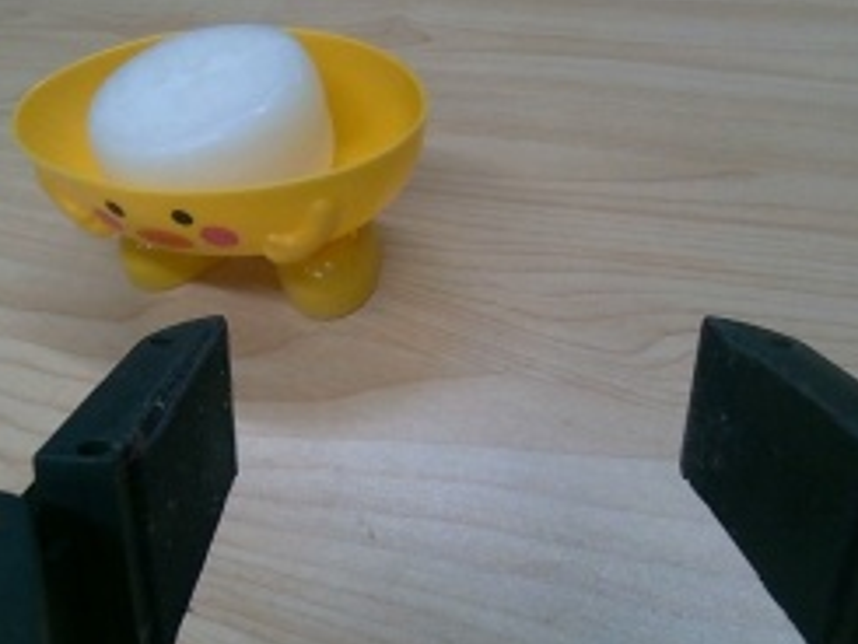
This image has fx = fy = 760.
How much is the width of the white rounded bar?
I'd put it at 0.063 m.

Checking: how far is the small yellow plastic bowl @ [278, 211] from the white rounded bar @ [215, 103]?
They're about 0.034 m apart.

